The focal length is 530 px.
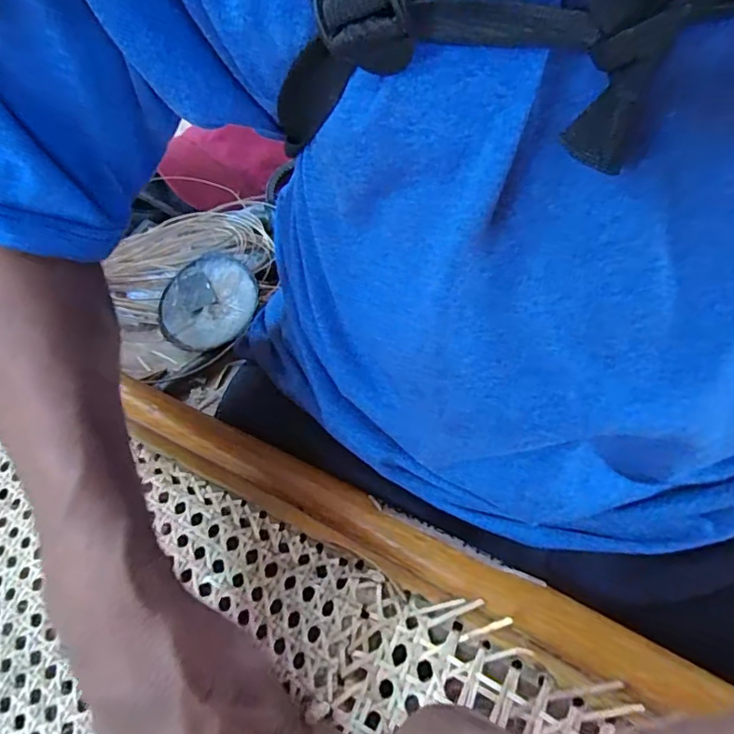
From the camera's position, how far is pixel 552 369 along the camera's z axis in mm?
221

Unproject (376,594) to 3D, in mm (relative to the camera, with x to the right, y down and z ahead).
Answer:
(1, 110, 269)

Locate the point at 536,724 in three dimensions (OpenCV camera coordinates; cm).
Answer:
(6.6, 14.7, 24.4)

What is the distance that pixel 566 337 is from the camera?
21.6 cm

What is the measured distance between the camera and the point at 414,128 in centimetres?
19.4

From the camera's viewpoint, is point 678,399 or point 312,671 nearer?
point 678,399

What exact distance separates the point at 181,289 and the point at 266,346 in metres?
0.181

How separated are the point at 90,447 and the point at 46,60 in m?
0.157

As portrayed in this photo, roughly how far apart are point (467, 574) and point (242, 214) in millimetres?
409

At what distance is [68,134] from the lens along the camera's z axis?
208 mm

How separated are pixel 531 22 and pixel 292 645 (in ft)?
0.903

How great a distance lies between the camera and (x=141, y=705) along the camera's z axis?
0.584 ft

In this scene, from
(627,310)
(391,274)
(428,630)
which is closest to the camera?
(627,310)

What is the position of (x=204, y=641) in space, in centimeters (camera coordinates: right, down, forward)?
(-6.1, 9.9, 19.1)

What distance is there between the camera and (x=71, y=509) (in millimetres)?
188

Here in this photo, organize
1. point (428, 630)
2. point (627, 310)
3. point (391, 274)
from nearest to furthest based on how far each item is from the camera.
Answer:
point (627, 310) → point (391, 274) → point (428, 630)

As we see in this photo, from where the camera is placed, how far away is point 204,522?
294 mm

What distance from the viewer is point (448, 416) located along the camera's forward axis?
234 mm

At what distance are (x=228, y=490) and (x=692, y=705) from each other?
22.3 centimetres

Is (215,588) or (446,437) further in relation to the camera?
(215,588)

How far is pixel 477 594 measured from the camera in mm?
265

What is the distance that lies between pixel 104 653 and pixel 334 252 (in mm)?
187
